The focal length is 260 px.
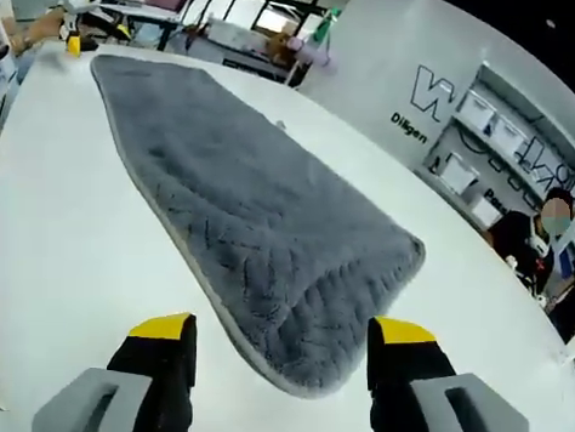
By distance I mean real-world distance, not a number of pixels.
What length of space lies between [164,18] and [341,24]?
8.181ft

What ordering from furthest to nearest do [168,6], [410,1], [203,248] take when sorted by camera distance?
[410,1] > [168,6] > [203,248]

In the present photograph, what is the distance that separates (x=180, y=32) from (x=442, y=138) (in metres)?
3.148

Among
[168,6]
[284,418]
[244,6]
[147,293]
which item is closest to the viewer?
[284,418]

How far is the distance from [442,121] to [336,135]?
7.002ft

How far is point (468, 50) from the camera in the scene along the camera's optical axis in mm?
1747

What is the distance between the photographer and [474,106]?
1.487 meters

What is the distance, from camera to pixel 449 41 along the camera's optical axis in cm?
183.1

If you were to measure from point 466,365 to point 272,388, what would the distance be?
229 mm

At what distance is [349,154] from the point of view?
62.4cm

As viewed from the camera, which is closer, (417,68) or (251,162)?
(251,162)

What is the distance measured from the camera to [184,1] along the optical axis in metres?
0.633

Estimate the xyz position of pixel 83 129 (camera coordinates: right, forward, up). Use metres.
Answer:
(-0.214, 0.195, 0.088)

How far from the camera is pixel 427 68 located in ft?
6.813

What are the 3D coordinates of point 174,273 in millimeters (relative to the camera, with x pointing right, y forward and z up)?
(-69, 145, -36)

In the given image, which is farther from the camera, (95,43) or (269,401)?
(95,43)

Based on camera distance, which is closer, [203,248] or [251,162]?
[203,248]

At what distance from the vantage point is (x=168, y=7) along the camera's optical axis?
66.6cm

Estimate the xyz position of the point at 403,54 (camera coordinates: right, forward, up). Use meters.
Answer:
(1.270, 2.149, 1.710)

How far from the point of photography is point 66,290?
9.4 cm

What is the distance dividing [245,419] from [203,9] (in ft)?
21.789

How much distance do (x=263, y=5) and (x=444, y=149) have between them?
3967 millimetres

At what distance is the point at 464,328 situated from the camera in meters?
0.251
